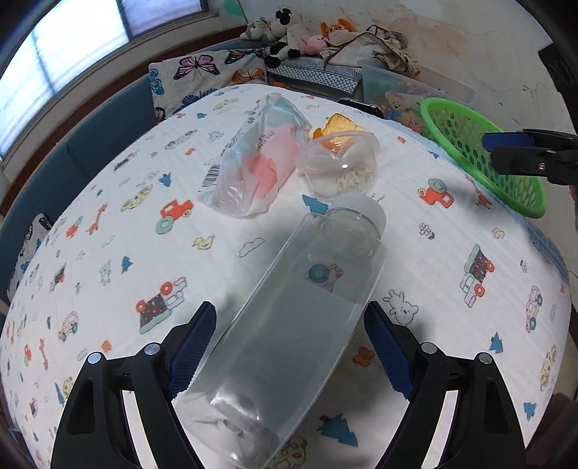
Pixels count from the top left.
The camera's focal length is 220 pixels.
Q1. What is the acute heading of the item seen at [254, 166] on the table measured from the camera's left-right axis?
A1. 62 degrees

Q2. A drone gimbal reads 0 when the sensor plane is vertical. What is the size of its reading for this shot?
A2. 57 degrees

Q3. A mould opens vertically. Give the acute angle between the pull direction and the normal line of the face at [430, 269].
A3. 0 degrees

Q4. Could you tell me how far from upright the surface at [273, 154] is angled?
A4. 63 degrees

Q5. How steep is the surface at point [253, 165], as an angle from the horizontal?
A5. 61 degrees

